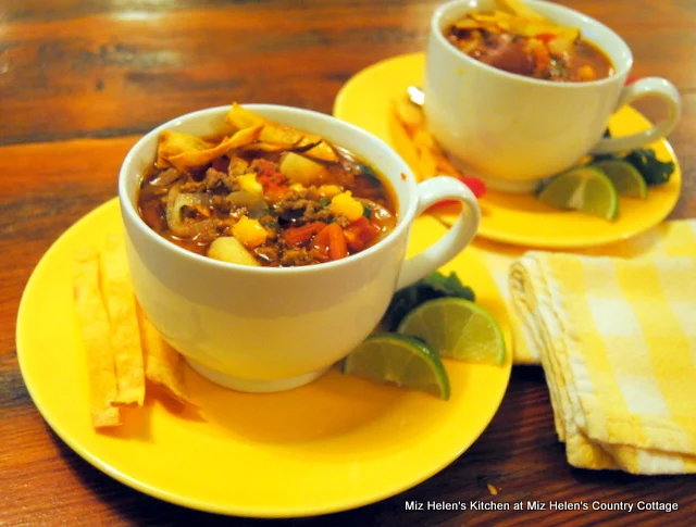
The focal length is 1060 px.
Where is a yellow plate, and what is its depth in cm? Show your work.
Pixel: (256, 429)
Opposite edges: (25, 381), (473, 438)
Span in the image = sqrt((473 - 25)^2 + (438 - 381)^2) = 452 px
Physical span ≈ 18.7 cm
Distance = focal length * physical span / span in the image = 1060 * 18.7 / 452 = 43.9 cm
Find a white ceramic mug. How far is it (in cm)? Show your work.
Pixel: (278, 300)
Opposite edges: (141, 303), (477, 222)
Span in the image = sqrt((477 - 141)^2 + (303 - 222)^2) = 346 px
Physical span ≈ 14.1 cm
Distance = focal length * physical span / span in the image = 1060 * 14.1 / 346 = 43.2 cm
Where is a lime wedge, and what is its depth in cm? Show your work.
Pixel: (457, 330)
Opposite edges: (408, 314), (504, 346)
Span in the image = sqrt((504 - 408)^2 + (346 - 314)^2) = 101 px
Physical span ≈ 4.7 cm
Distance = focal length * physical span / span in the image = 1060 * 4.7 / 101 = 49.3 cm
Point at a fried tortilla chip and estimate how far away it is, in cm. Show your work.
Pixel: (95, 339)
Opposite edges: (84, 250), (108, 426)
Span in the image = sqrt((108 - 84)^2 + (426 - 250)^2) = 178 px
Physical span ≈ 7.5 cm
Distance = focal length * physical span / span in the image = 1060 * 7.5 / 178 = 44.7 cm
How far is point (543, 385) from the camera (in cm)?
49.8
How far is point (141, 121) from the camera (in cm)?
64.8
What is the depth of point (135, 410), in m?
0.437
